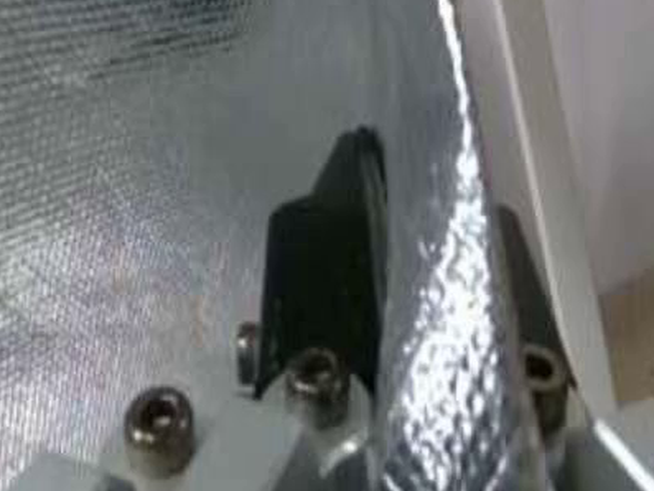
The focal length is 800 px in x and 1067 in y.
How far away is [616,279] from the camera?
1.449 m

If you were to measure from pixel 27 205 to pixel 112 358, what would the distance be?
0.100 ft

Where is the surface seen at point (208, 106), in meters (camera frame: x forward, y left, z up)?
(0.167, 0.025, 0.022)

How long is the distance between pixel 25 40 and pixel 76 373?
54 mm

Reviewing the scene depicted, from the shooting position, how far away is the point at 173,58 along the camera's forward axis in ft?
0.542

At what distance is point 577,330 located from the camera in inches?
36.95

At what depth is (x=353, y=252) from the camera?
4.62 inches

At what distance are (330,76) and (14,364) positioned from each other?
3.20 inches

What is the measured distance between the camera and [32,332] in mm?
171

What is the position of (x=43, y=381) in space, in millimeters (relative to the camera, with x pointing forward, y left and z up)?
(172, 61, -22)

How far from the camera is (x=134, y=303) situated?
6.85 inches

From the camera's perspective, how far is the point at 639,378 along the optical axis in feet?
4.072

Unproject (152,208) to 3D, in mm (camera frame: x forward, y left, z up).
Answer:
(172, 38, 6)

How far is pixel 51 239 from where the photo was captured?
0.558 ft

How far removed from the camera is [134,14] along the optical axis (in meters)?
0.162
